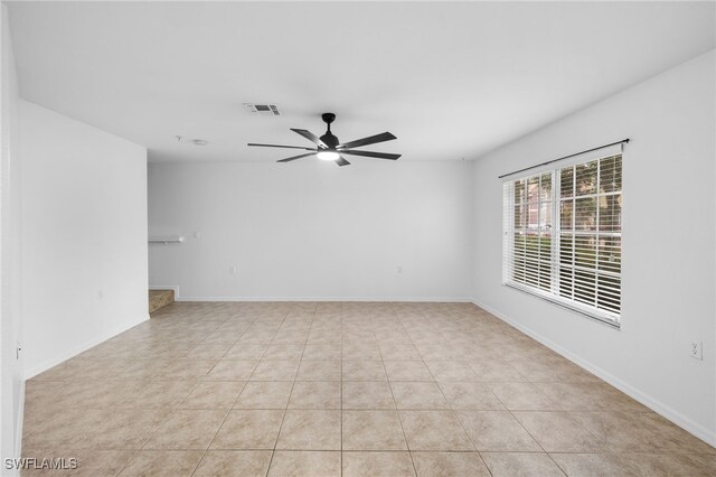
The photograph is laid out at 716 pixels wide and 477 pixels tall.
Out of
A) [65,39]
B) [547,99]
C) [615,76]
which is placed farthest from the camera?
[547,99]

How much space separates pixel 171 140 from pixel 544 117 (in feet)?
15.9

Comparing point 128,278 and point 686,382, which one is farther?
point 128,278

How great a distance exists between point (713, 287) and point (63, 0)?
4377 mm

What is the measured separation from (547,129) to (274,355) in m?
4.21

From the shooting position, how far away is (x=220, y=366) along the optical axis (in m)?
3.29

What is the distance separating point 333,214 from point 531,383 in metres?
4.20

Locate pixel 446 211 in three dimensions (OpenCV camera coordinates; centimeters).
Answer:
(172, -53, 607)

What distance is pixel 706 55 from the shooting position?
2180mm

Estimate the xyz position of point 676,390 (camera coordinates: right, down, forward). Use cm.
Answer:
(239, 114, 235)

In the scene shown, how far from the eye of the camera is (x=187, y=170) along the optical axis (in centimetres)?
603

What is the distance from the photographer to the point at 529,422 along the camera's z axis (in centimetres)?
234

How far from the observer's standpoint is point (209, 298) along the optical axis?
6.10m

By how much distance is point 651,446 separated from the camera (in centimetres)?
210

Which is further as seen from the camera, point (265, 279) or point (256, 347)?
point (265, 279)

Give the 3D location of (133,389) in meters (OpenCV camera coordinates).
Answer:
(-2.04, 1.37, 2.84)

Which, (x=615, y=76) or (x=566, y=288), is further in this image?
(x=566, y=288)

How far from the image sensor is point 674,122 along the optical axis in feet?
7.86

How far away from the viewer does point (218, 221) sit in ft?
19.9

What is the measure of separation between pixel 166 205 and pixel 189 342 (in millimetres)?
3255

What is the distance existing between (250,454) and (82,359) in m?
2.77

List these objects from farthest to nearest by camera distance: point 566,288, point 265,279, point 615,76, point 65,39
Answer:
point 265,279, point 566,288, point 615,76, point 65,39

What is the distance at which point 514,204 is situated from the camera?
15.8 ft
